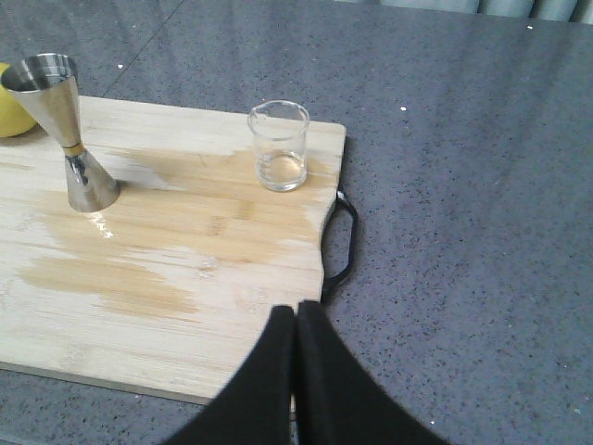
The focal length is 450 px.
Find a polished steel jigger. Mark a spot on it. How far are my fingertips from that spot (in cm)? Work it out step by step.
Where the fingertips would meet: pixel (302, 336), depth ≈ 11.7 cm
Polished steel jigger: pixel (67, 129), depth ≈ 32.0 cm
Ahead = object depth − fingertip depth = 32.0 − 11.7 = 20.3 cm
Right of the fingertips ≈ -16.3 cm
Down from the fingertips ≈ -9.0 cm
Total distance = √(ahead² + right² + down²) = √(20.3² + (-16.3)² + (-9.0)²) = 27.5 cm
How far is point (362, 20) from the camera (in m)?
0.626
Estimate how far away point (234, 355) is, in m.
0.288
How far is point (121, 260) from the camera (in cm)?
33.7
